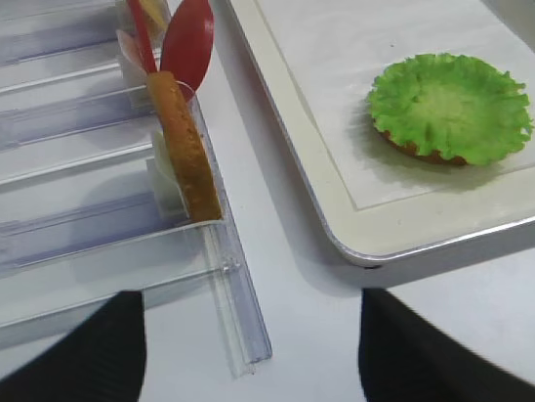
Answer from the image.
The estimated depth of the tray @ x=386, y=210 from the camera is 330 mm.
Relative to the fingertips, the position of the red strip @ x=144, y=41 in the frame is higher.
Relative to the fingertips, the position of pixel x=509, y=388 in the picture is lower.
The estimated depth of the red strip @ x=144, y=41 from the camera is 341 mm.
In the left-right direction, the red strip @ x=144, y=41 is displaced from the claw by 72 mm to the left.
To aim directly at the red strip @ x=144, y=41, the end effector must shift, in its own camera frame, up.
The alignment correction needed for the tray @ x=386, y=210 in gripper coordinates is 95 mm to the right and 49 mm down.
